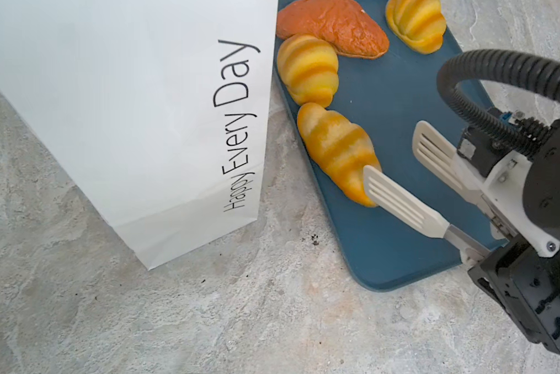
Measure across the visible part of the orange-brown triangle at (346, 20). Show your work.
Actual span ≈ 12.3 cm
Opposite edges: (288, 5), (383, 30)
Span in the image = √((383 - 288)² + (30 - 5)²) = 98 px
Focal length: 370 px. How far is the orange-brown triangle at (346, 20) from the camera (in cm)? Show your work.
Depth = focal length × actual span / span in the image = 370 × 12.3 / 98 = 46.4 cm
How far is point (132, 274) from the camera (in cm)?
33.7
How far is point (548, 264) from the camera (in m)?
0.243
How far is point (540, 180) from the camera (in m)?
0.171
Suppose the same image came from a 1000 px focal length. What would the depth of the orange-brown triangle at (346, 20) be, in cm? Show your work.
Depth = focal length × actual span / span in the image = 1000 × 12.3 / 98 = 125.5 cm
